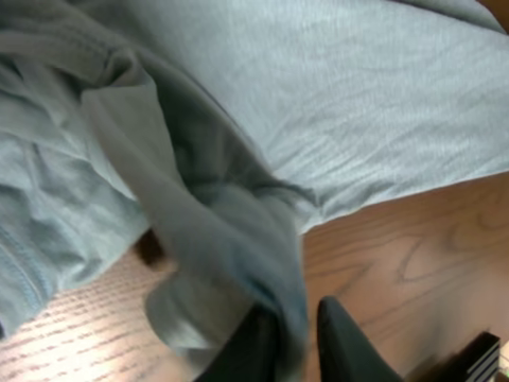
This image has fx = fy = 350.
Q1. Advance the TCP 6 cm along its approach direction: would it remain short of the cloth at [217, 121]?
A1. Yes

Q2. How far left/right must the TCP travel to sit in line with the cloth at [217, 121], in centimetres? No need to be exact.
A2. Left by 5 cm

